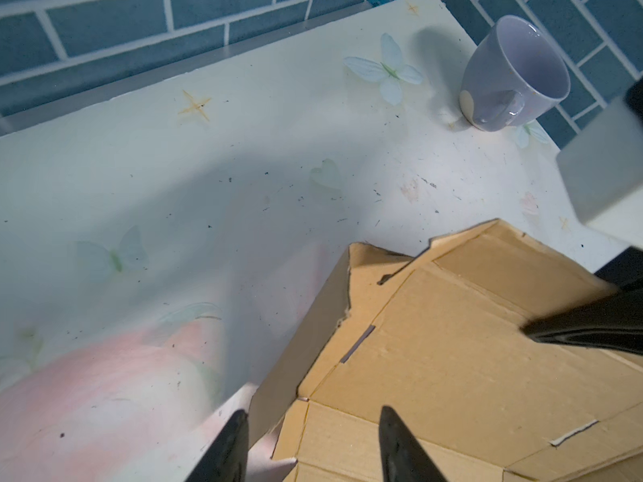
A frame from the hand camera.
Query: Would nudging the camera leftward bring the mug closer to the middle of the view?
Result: No
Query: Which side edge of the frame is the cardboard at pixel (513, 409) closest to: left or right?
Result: Right
